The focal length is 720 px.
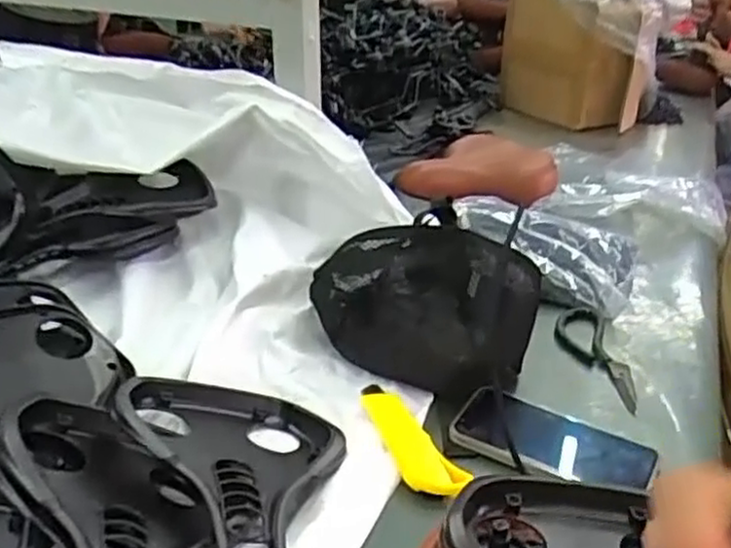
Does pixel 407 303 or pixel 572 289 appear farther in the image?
pixel 572 289

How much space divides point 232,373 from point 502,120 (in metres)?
1.047

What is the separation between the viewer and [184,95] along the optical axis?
2.925 feet

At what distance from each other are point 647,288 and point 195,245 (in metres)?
0.536

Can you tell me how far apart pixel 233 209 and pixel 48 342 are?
0.328m

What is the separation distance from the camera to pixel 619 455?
57.7 cm

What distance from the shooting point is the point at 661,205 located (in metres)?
1.010

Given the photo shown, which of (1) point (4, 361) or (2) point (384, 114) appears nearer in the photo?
(1) point (4, 361)

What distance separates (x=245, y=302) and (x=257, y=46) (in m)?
0.785

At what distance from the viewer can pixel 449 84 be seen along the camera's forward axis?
1474mm

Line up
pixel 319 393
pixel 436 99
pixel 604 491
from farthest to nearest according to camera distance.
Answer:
pixel 436 99 > pixel 319 393 > pixel 604 491

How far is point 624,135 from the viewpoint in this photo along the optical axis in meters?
1.421

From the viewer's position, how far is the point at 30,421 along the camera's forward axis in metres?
0.497

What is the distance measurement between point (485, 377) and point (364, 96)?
890 millimetres

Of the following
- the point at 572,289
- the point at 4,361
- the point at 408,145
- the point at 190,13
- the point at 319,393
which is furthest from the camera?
the point at 408,145

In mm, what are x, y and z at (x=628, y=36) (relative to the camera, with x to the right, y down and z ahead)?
(513, -464, 1386)

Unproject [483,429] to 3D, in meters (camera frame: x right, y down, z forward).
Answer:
(0.114, 0.150, 0.692)

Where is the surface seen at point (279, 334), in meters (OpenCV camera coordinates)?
(-0.081, 0.058, 0.695)

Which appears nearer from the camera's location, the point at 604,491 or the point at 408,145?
the point at 604,491

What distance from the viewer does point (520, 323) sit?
666 millimetres

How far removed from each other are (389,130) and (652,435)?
2.640ft

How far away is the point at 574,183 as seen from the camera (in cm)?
112.8

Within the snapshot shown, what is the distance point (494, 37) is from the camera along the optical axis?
6.114ft
